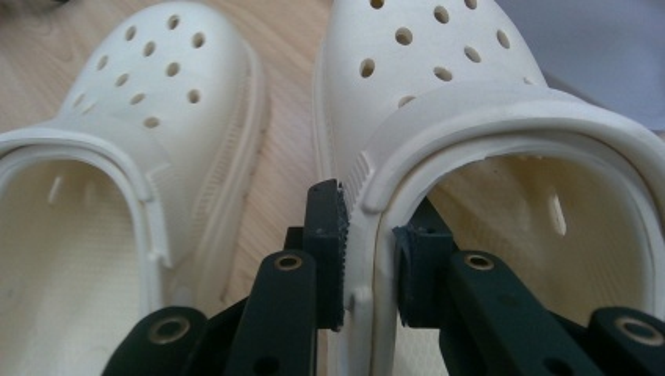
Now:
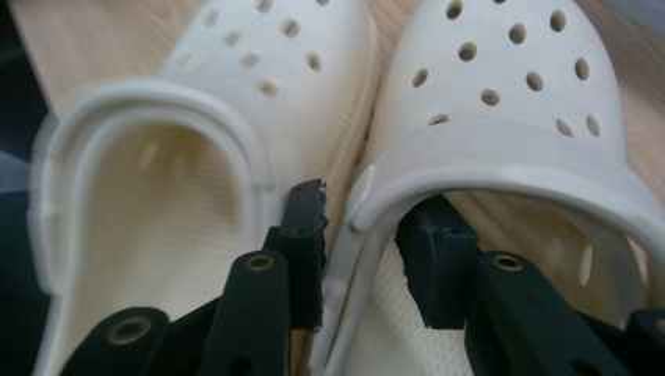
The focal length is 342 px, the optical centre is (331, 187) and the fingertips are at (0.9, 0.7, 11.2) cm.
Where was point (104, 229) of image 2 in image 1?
[14, 258]
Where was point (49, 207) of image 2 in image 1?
out of view
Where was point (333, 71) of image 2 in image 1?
[211, 102]
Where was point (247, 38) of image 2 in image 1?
[134, 79]
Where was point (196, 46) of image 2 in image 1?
[89, 88]
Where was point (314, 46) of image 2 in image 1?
[193, 82]
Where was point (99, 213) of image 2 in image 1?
[7, 244]
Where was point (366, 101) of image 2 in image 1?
[253, 121]
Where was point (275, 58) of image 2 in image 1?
[159, 96]
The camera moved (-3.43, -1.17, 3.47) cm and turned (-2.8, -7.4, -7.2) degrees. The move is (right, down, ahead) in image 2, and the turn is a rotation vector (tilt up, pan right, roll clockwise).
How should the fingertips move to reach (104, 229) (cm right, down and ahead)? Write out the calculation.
In image 1: (14, 258)
Lens distortion: small
With the camera's turn undone = (14, 258) rotated by (2.8, 7.4, 7.2) degrees = (85, 201)
Parallax in y = 201 - 229 = -28 px
Pixels from centre = 201 - 187 = 14 px
Depth = (focal length · move down - pixels from centre · move ahead) / parallax = (342 · (-1.17) - 14 · 3.47) / (-28) = (-400.14 - 48.58) / (-28) = -448.72 / (-28) = 16.0 cm
Right of the camera ≈ -10.8 cm
Down from the camera ≈ 2.0 cm
From the fingertips = (right, down, depth) - fingertips = (-10.8, 2.0, 16.0) - (0.9, 0.7, 11.2) = (-11.7, 1.3, 4.8) cm
If I closed now, would that point be between the fingertips? no
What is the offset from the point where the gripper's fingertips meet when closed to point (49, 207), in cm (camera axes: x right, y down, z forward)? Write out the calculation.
In image 1: out of view, so can't triangulate
Estimated depth ≈ 13.9 cm
Right of the camera = (x - centre x) · depth / focal length = (49 - 331) · 13.9 / 342 = -11.5 cm
Down from the camera = (y - centre y) · depth / focal length = (207 - 187) · 13.9 / 342 = 0.8 cm
From the fingertips = (right, down, depth) - fingertips = (-11.5, 0.8, 13.9) - (0.9, 0.7, 11.2) = (-12.4, 0.1, 2.7) cm
If I closed now, would that point be between the fingertips? no
